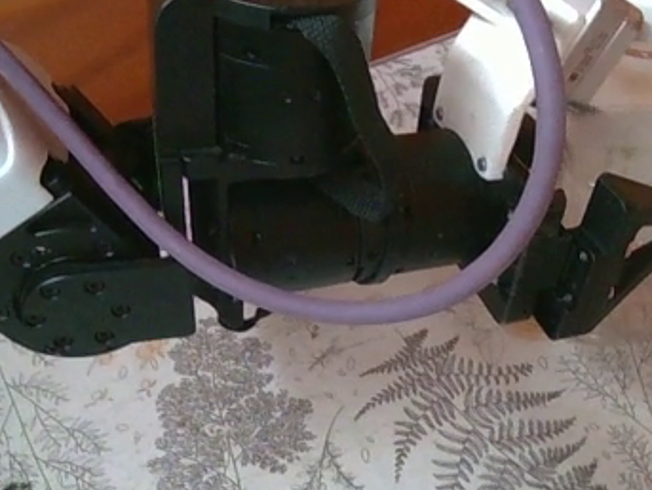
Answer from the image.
Question: Which of the point at <299, 166> or the point at <274, 390> is the shorter distance from the camera?
A) the point at <274, 390>
B) the point at <299, 166>
Answer: B) the point at <299, 166>

Question: What's the distance from my viewpoint to the point at <639, 226>?
A) 10.7 inches
B) 18.9 inches
Answer: A) 10.7 inches

Question: Need the farther of the point at <90, 150> and the point at <286, 367> from the camera.
A) the point at <90, 150>
B) the point at <286, 367>
Answer: B) the point at <286, 367>

Question: Give me the range from the camera to the point at <578, 18>.
A) 38.5 inches
B) 9.6 inches
C) 19.2 inches
Answer: B) 9.6 inches

Question: Estimate the camera's range to the point at <405, 225>.
A) 22.1 inches
B) 5.4 inches
C) 10.9 inches
Answer: C) 10.9 inches

Question: How far apart are the point at <405, 225> and the point at <286, 367> in real space, point to point?
A) 13.5 inches
B) 51.8 inches
C) 6.9 inches
D) 26.4 inches
Answer: C) 6.9 inches

